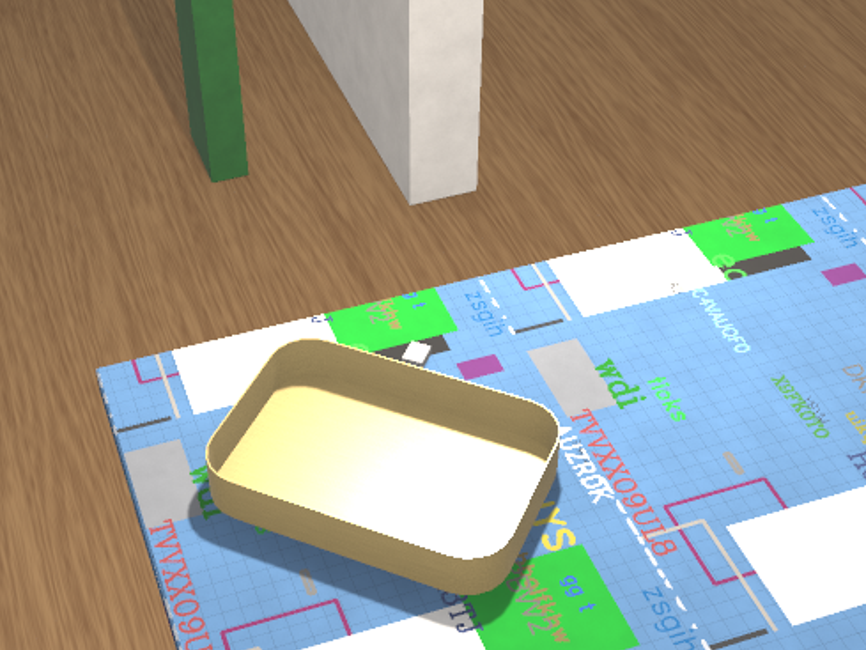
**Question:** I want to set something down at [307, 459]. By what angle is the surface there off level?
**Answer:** about 0°

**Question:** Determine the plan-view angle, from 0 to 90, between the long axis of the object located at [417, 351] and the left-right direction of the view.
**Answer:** about 70°

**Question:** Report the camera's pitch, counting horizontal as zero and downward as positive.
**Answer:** about 42°

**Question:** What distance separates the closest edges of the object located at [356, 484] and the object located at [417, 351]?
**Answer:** about 2.3 cm

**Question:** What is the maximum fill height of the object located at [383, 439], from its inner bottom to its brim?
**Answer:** about 3.9 cm

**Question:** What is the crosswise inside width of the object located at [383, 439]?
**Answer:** about 16.2 cm

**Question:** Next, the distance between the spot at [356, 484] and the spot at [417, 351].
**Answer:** about 14.7 cm

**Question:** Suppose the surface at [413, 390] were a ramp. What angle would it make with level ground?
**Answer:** about 90°

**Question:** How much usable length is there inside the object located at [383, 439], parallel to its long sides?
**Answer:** about 23.7 cm

